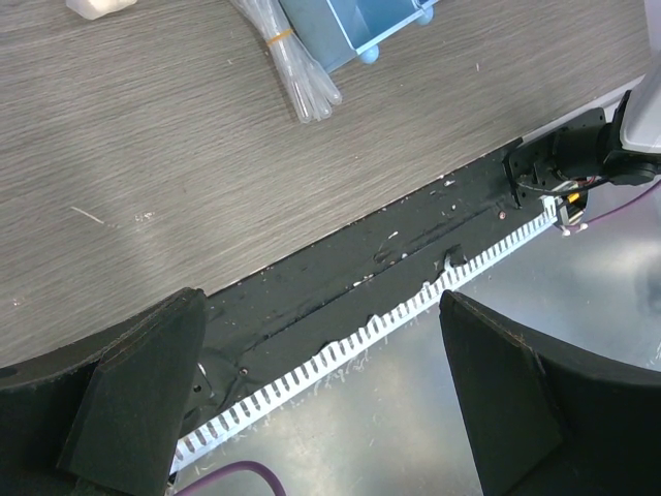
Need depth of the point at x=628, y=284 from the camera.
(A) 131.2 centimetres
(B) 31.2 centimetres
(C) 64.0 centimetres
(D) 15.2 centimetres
(C)
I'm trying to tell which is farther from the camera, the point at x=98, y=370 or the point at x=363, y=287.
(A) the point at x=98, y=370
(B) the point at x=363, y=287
(B)
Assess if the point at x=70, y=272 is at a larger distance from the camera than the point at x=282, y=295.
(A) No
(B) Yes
(A)
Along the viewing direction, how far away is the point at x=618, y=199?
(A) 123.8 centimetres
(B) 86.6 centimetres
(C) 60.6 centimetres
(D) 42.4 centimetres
(C)
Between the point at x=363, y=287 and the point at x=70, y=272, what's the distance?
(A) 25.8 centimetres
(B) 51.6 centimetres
(A)
